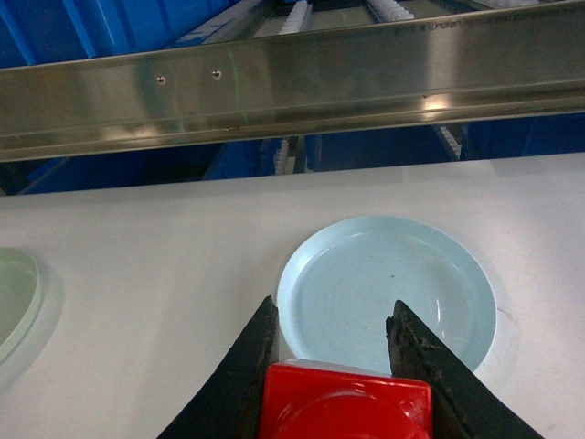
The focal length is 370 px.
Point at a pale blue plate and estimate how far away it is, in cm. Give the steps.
Position in the image: (344, 279)
Opposite edges: (277, 294), (492, 294)
Apparent size = 492 - 277 = 215 px
Actual size: about 18.6 cm
Distance = focal length * actual size / apparent size = 370 * 18.6 / 215 = 32.0 cm
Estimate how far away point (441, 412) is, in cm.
6.8
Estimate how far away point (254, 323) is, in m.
0.083
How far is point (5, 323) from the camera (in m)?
0.364
